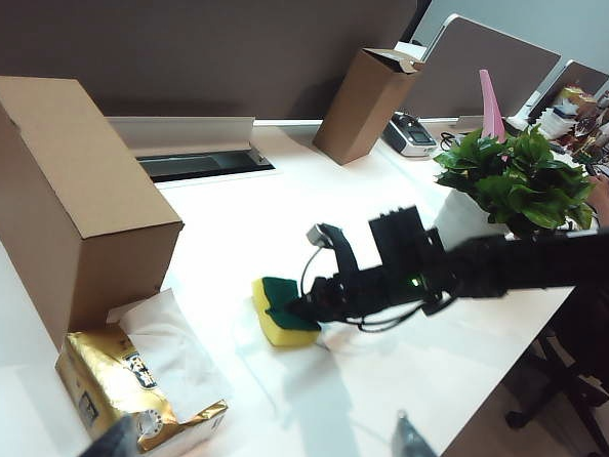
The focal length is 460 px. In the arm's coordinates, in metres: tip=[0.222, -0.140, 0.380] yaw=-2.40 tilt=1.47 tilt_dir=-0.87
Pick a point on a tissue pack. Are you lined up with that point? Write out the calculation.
Tissue pack: at (141, 393)
Going straight down, the gripper lands: below the image
Offset right in the image ~ -0.038 m
Offset up in the image ~ 0.203 m
Image right, in the arm's axes = (cos(yaw), sin(yaw)) = (cos(-2.40), sin(-2.40)) = (-0.737, -0.675)
Image up, in the arm's axes = (-sin(yaw), cos(yaw)) = (0.675, -0.737)
Move = offset right * image right + offset up * image up = -0.038 * (-0.737, -0.675) + 0.203 * (0.675, -0.737) = (0.165, -0.124) m
Target = tip + move = (0.222, -0.140) + (0.165, -0.124) = (0.387, -0.264) m
Distance to move = sqrt(0.165**2 + (-0.124)**2) = 0.206 m
Lined up (within 0.02 m)? 0.206 >= 0.02, so no
